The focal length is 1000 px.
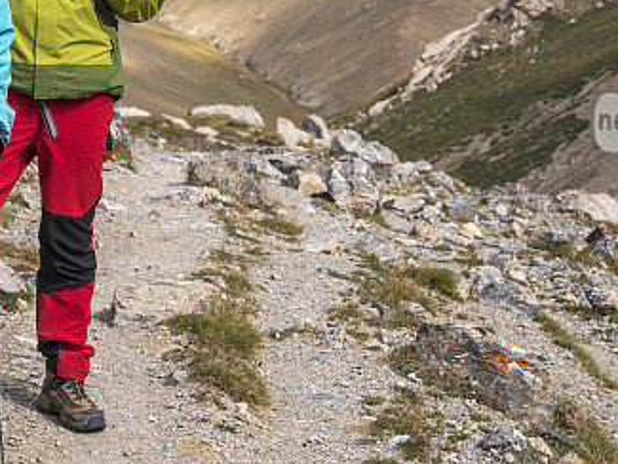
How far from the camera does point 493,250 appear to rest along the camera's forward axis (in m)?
18.0

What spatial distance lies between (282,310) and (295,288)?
3.62 ft

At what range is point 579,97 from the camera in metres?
74.7

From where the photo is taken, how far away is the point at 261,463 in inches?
338

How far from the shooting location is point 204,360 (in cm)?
1013

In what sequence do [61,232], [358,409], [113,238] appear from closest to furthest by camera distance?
[61,232]
[358,409]
[113,238]

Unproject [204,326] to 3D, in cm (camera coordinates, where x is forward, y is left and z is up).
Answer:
(1104, 115, -101)

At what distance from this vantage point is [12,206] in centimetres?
1451

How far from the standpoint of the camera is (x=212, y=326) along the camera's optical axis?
11036 mm

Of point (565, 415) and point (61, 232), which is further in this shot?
point (565, 415)

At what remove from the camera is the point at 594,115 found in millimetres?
69385

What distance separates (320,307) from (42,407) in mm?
5174

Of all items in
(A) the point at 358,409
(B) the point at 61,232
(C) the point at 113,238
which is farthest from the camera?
(C) the point at 113,238

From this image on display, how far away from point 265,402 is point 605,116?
202ft

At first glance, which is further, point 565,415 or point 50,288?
point 565,415

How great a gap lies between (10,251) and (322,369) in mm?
4477

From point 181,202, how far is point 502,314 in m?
5.96

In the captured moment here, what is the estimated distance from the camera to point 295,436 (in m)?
9.22

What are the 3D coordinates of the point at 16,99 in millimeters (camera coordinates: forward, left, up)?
(7289, 2183, 980)

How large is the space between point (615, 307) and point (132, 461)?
9.82 metres

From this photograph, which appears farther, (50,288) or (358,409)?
(358,409)

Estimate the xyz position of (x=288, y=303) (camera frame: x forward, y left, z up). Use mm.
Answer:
(13034, 281, -898)

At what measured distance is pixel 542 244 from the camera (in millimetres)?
19443
